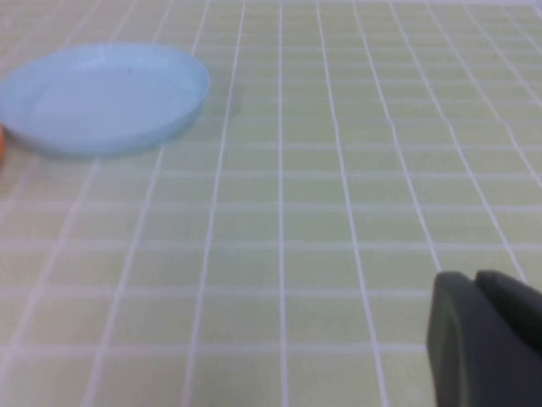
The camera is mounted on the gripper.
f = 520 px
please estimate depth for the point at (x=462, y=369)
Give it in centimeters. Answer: About 8.2 cm
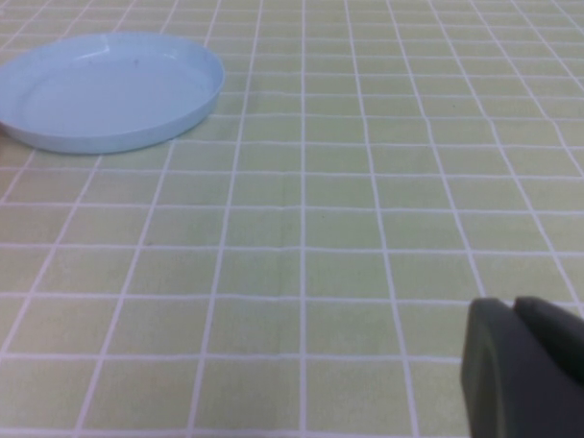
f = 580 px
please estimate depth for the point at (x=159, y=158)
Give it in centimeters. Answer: About 39.0 cm
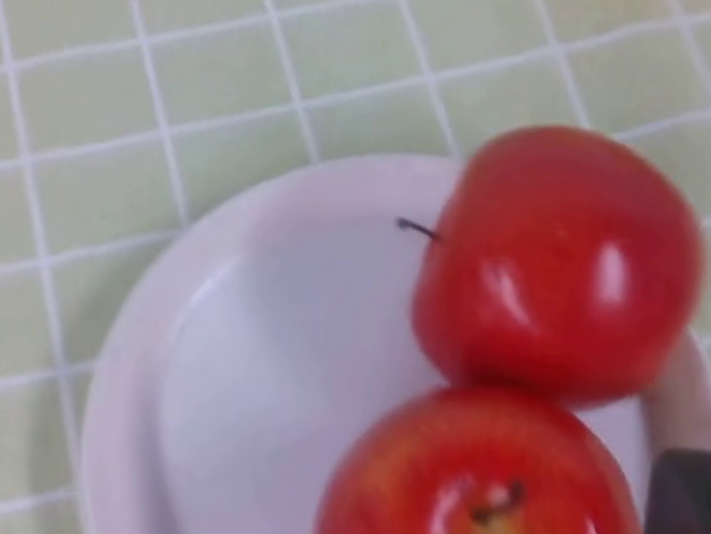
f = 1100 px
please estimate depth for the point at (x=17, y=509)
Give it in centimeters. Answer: About 32.1 cm
